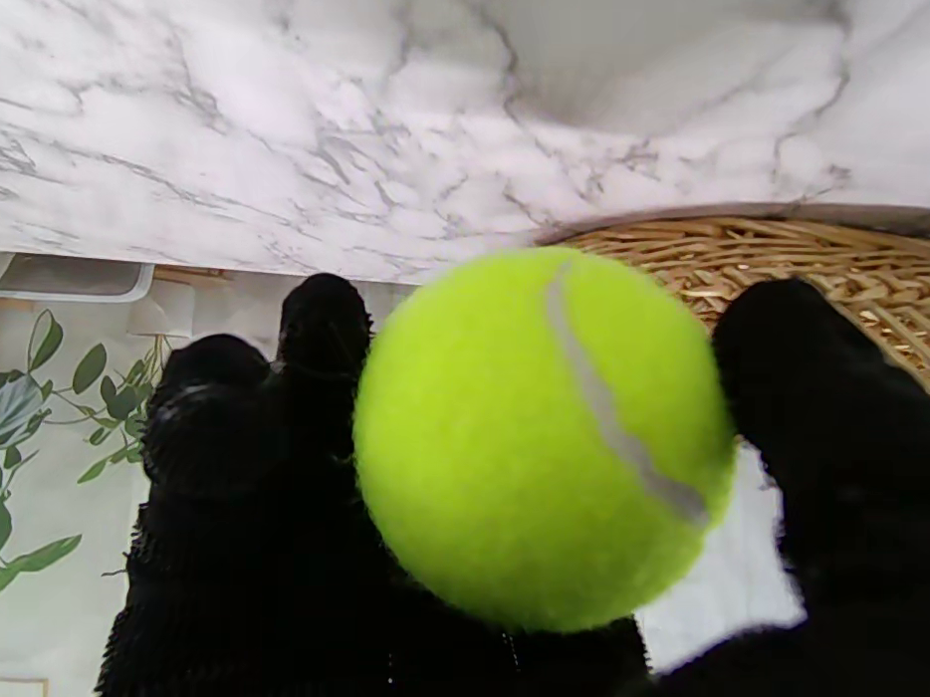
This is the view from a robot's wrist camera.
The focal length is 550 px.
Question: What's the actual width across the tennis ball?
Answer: Approximately 2.3 in.

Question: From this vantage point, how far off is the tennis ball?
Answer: Approximately 3.0 in.

